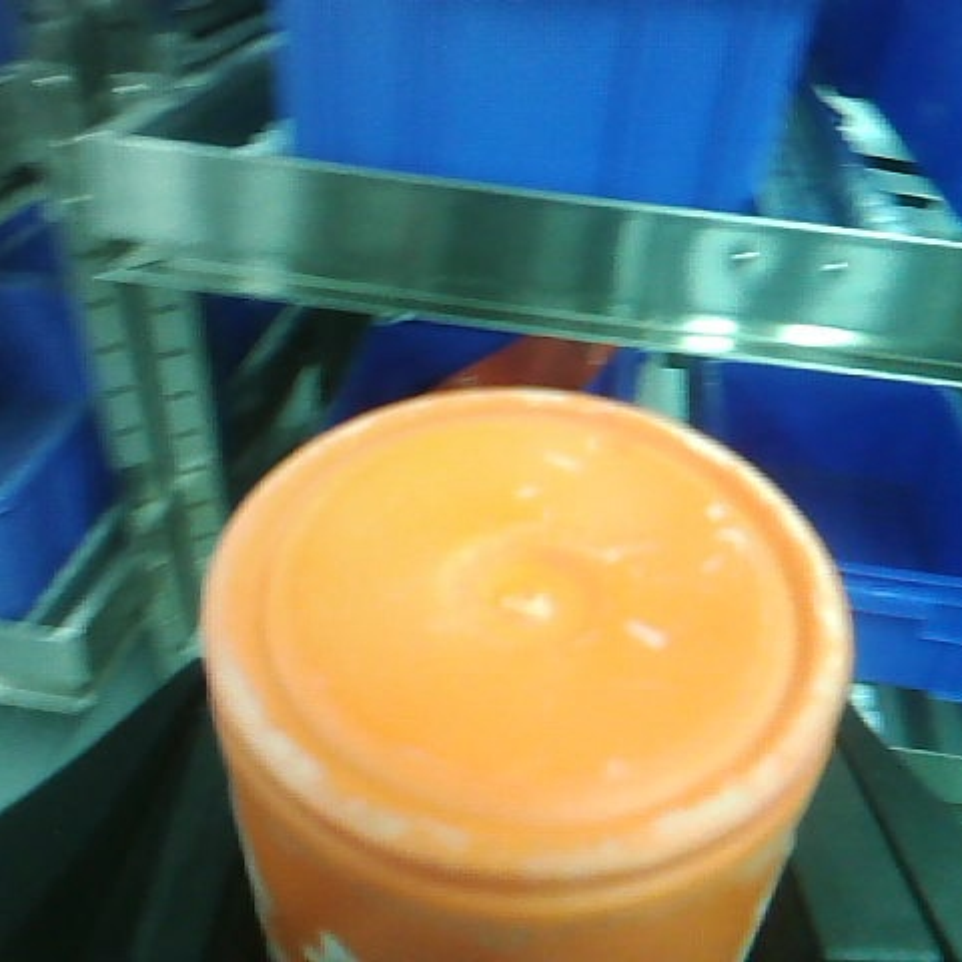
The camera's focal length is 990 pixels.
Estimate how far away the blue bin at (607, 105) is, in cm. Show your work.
True span ≈ 32.5 cm
Edges: (283, 105), (786, 105)
Span in the image = 786 - 283 = 503 px
Depth = focal length · true span / span in the image = 990 · 32.5 / 503 = 64.0 cm
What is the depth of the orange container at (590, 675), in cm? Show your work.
True span ≈ 4.9 cm
Edges: (209, 675), (848, 675)
Span in the image = 848 - 209 = 639 px
Depth = focal length · true span / span in the image = 990 · 4.9 / 639 = 7.6 cm
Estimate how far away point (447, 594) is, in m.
0.082
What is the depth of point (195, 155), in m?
0.653
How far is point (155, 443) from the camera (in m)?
0.907
